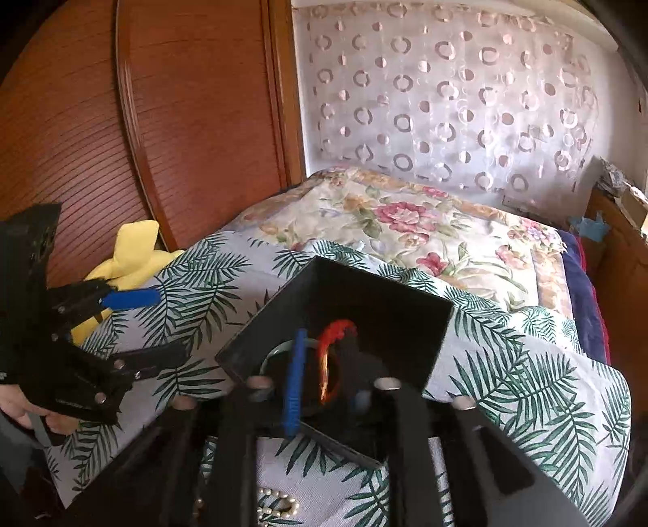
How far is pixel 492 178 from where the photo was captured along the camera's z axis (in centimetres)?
142.6

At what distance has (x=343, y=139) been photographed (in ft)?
6.182

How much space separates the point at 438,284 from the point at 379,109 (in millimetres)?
1599

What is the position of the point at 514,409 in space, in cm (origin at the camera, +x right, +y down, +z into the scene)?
(16.4, 11.6, 14.1)

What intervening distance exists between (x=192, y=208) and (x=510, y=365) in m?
1.020

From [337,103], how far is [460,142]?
3.309 feet

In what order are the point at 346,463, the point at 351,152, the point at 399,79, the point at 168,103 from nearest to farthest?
the point at 346,463 < the point at 168,103 < the point at 399,79 < the point at 351,152

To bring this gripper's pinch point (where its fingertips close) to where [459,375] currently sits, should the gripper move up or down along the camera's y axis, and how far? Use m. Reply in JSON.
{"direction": "down", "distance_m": 0.052}

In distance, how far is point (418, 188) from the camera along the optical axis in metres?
1.161

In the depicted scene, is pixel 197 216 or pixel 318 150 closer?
pixel 197 216

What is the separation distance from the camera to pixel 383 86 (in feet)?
4.687

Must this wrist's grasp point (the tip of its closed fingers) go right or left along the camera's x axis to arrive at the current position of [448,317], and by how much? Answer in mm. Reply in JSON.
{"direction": "right", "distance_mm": 90}

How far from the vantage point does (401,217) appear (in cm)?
95.1

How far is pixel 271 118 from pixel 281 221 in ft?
1.933

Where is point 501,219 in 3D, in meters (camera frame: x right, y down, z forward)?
(0.821, -0.245, 0.910)

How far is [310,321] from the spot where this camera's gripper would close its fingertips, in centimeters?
10.6

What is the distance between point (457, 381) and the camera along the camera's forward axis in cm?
17.5

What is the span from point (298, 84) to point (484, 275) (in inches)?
81.73

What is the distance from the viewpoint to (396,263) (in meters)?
0.723

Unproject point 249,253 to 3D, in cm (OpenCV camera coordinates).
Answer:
(-10.2, -2.7, 33.9)

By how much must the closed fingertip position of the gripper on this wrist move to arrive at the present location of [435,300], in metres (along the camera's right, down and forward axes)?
(0.084, -0.016, 0.045)

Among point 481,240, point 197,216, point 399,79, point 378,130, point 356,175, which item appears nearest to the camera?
point 481,240

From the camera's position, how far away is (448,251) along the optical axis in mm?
764

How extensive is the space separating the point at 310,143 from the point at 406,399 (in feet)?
7.647

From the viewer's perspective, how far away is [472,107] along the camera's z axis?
120.3cm

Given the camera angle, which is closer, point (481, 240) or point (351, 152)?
point (481, 240)

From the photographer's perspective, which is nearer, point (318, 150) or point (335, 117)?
point (335, 117)
